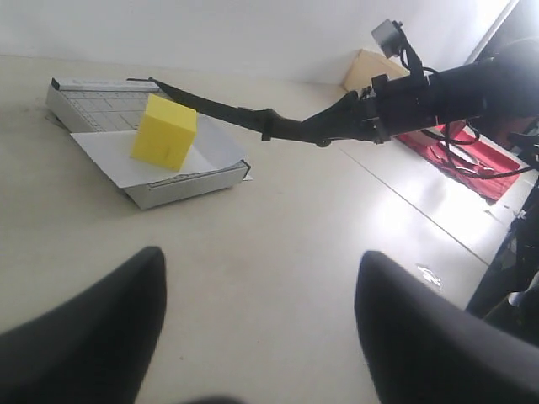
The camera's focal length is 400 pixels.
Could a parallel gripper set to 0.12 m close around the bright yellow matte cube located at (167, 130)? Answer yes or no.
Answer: yes
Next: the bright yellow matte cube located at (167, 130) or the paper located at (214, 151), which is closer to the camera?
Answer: The bright yellow matte cube is nearer the lens.
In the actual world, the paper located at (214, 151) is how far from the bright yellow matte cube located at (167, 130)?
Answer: 0.116 m or so.
